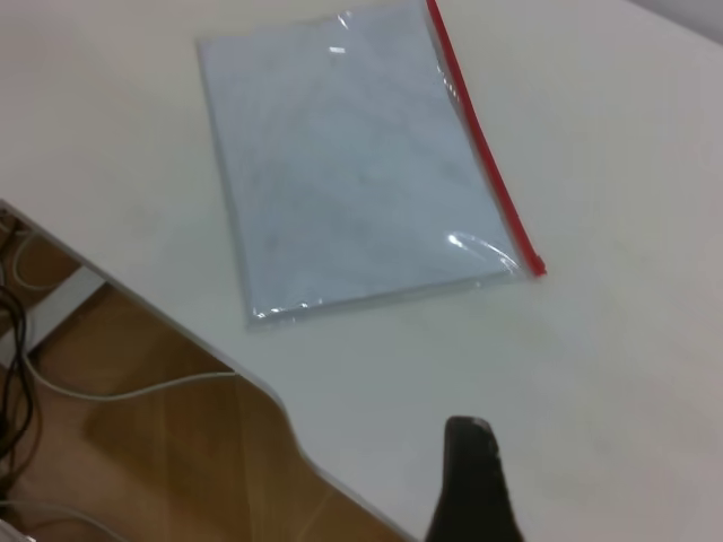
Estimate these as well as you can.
Q: The spot at pixel (388,364) and the spot at pixel (23,411): distance?
A. 0.51 m
B. 1.92 m
C. 0.99 m
D. 3.74 m
A: C
Q: depth of the spot at pixel (388,364)
A. 0.81 m
B. 0.50 m
A: B
Q: Determine whether the spot at pixel (678,151) or the spot at pixel (43,443) is closer to the camera.
A. the spot at pixel (678,151)
B. the spot at pixel (43,443)
A: A
